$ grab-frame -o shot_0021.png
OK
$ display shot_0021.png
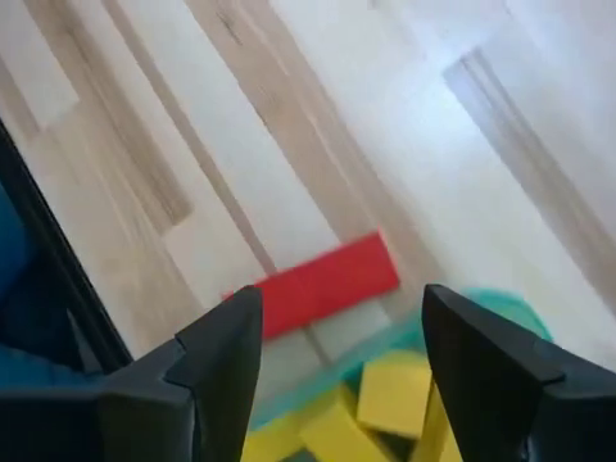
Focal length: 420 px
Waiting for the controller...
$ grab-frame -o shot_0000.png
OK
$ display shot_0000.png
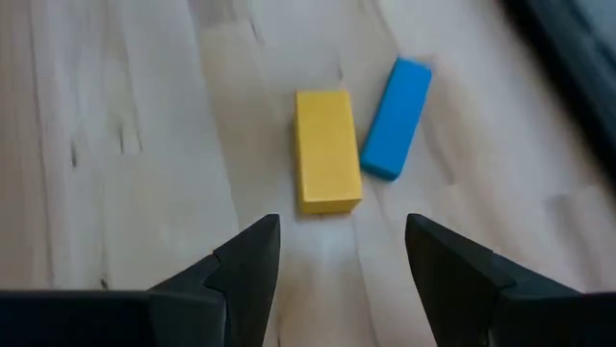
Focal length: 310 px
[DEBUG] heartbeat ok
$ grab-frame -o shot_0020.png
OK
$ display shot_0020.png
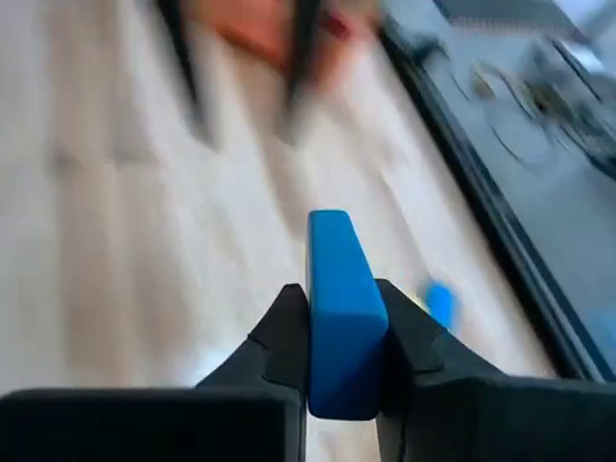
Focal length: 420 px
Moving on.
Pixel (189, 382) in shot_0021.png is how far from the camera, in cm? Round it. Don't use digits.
six centimetres
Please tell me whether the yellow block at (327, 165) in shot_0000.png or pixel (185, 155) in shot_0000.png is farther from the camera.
pixel (185, 155) in shot_0000.png
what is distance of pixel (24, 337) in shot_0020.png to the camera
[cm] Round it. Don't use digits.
twenty-five centimetres
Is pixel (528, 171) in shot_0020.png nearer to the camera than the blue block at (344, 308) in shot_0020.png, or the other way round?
the blue block at (344, 308) in shot_0020.png
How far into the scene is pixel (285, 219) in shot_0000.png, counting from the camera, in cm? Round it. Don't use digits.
eighteen centimetres
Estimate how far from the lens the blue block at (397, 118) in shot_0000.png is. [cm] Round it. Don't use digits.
eighteen centimetres
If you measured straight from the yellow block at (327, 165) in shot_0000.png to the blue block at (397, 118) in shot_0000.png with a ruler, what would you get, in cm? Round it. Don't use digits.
six centimetres
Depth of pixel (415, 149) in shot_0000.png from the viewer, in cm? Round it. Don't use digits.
twenty centimetres
